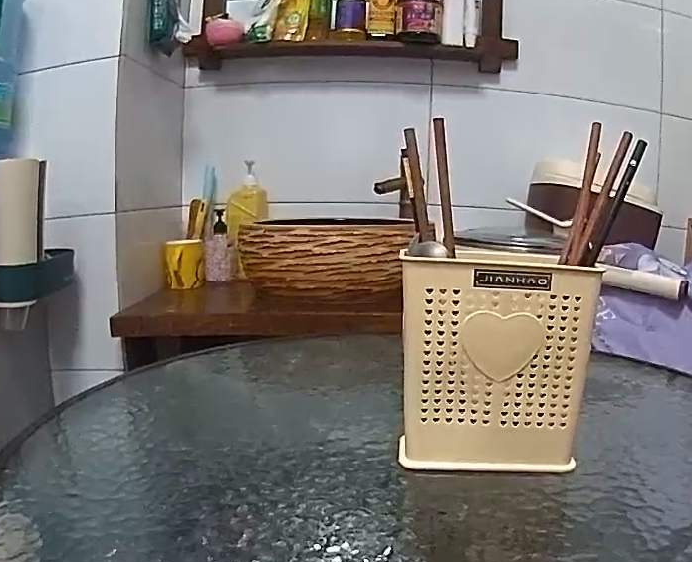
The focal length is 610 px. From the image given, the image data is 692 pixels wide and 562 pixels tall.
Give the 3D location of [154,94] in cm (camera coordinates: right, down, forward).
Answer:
(-40.8, -41.1, 123.3)

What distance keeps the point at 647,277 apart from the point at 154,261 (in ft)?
3.170

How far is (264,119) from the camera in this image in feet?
4.706

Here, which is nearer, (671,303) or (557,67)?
(671,303)

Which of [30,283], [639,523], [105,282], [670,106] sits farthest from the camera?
[670,106]

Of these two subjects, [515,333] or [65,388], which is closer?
[515,333]

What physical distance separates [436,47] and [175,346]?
2.800ft

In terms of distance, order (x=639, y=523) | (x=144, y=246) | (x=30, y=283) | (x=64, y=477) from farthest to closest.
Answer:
(x=144, y=246) > (x=30, y=283) > (x=64, y=477) > (x=639, y=523)

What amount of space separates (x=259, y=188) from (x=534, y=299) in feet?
3.582

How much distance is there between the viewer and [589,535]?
0.333 metres

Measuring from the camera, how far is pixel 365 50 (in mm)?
1349

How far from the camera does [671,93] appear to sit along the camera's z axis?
138.6 cm

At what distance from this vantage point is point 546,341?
1.328 ft

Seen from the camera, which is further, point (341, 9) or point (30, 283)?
point (341, 9)

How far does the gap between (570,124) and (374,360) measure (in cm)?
98.2

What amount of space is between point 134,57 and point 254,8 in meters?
0.425

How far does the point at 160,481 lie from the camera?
41.1 centimetres

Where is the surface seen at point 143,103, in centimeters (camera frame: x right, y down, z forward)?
(-41.2, -37.6, 117.7)

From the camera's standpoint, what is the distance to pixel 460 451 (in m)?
0.425

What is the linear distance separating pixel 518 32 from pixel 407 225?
2.252ft

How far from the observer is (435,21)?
4.209 feet

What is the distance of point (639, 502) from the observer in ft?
1.213

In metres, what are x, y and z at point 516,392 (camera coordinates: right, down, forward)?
(0.120, 0.077, 0.414)
